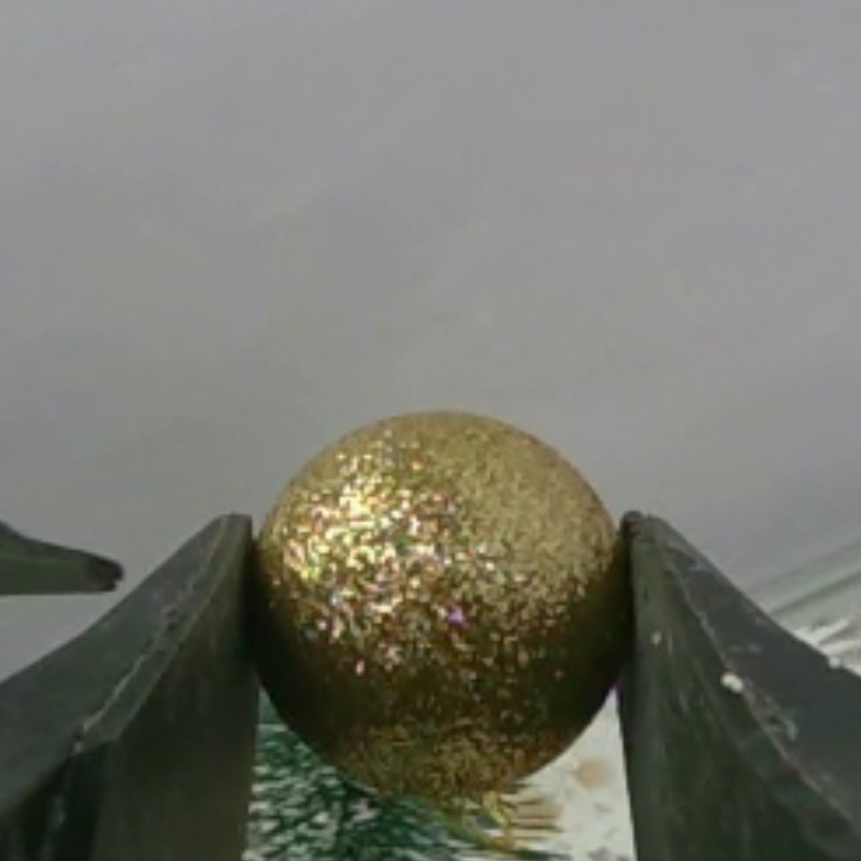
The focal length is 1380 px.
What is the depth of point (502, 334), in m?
0.718
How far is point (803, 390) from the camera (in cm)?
76.6
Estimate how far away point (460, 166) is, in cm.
66.7
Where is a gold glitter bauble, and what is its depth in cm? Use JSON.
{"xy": [442, 603], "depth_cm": 12.2}
